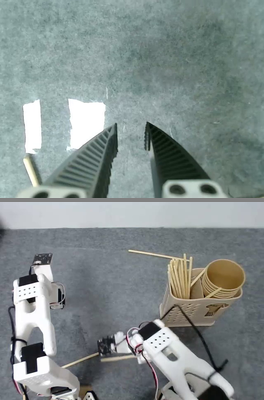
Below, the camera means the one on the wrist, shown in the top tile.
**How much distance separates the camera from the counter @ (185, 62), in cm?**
16 cm

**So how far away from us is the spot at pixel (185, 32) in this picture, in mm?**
156 mm

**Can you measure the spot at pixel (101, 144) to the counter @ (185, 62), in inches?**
4 in

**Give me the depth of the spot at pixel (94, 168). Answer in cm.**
9 cm

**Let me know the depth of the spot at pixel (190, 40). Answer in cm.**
16 cm

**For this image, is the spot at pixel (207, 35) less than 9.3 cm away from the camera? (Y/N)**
N

